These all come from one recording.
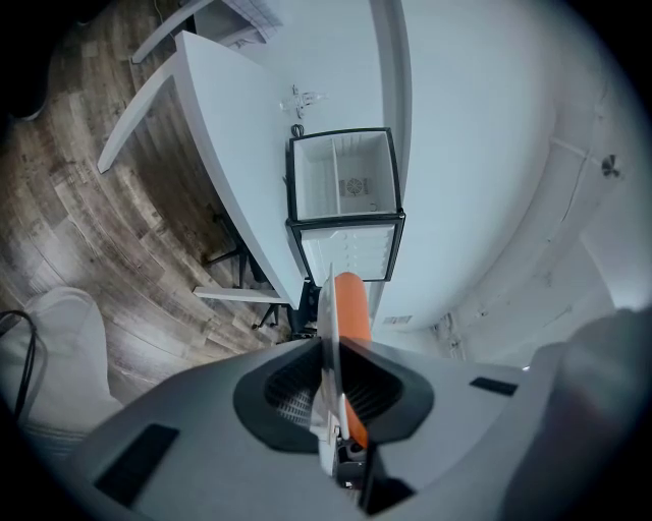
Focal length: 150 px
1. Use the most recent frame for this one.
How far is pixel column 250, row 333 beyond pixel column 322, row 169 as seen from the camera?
Roughly 60.1 cm.
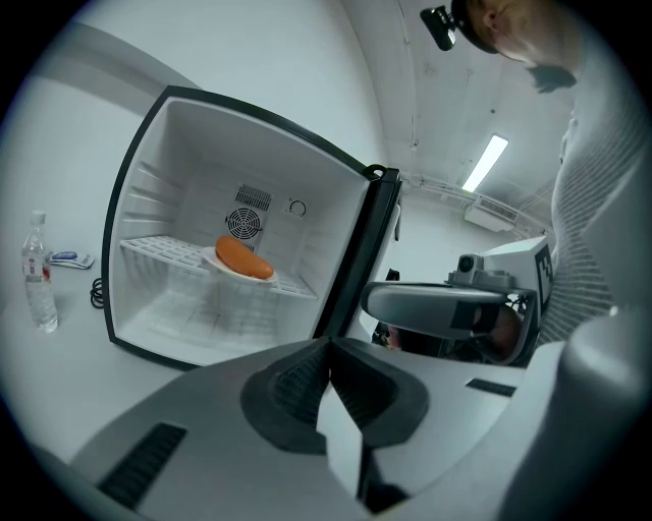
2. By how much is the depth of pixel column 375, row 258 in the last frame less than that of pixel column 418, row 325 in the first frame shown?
288.6 cm.
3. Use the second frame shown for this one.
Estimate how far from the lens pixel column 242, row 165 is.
Roughly 31.1 cm.
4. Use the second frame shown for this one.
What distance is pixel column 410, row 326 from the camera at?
Roughly 9.0 cm.
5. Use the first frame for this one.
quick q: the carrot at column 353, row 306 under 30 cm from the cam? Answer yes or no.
Yes.
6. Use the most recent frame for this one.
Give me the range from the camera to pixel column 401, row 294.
Roughly 9.3 cm.
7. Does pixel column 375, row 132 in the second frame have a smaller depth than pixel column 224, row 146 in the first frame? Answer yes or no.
No.
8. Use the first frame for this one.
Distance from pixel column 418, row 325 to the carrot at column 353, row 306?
Roughly 392.1 cm.
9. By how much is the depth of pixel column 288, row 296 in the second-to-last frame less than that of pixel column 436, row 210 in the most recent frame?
245.7 cm.
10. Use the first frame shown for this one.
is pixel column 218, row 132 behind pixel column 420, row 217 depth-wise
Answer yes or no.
No.
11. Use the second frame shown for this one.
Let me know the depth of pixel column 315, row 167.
Roughly 26.3 cm.
